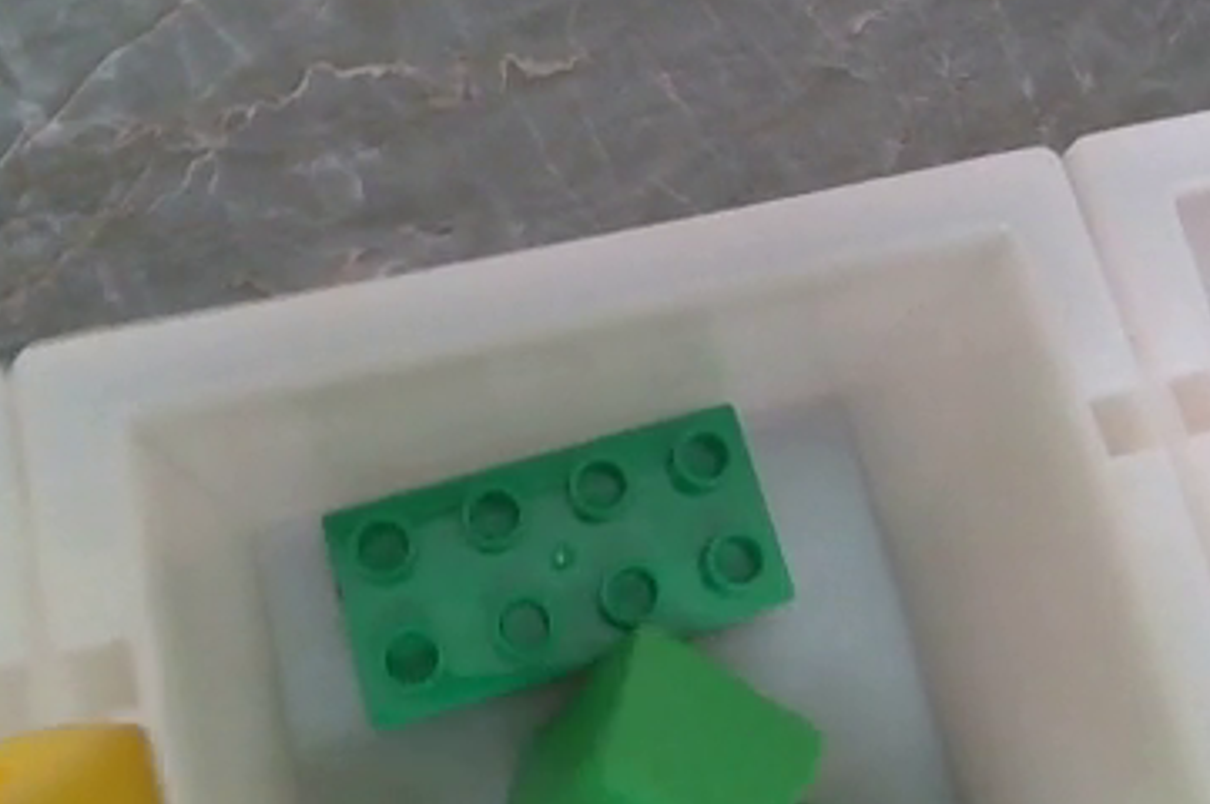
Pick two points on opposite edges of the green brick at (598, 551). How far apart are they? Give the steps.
Real size ≈ 6.2 cm
Opposite edges: (346, 624), (764, 504)
Apparent size = √((764 - 346)² + (624 - 504)²) = 435 px
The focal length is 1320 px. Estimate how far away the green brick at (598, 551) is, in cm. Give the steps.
Depth = focal length · real size / apparent size = 1320 · 6.2 / 435 = 18.8 cm
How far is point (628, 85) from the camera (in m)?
0.241
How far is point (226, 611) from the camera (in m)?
0.161
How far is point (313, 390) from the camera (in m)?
0.138
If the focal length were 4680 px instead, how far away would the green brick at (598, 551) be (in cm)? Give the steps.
Depth = focal length · real size / apparent size = 4680 · 6.2 / 435 = 66.7 cm
